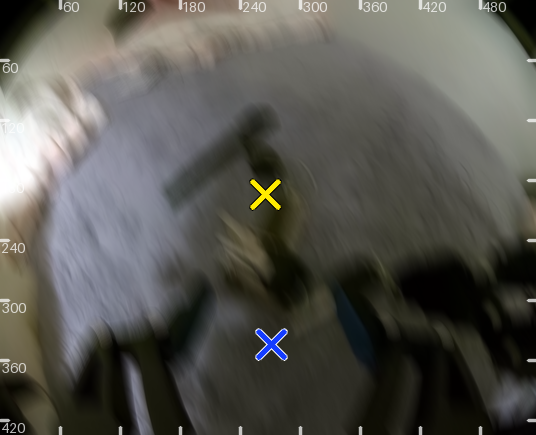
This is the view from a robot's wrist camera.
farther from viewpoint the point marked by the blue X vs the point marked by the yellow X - the point marked by the yellow X
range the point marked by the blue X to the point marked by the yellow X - 111 mm
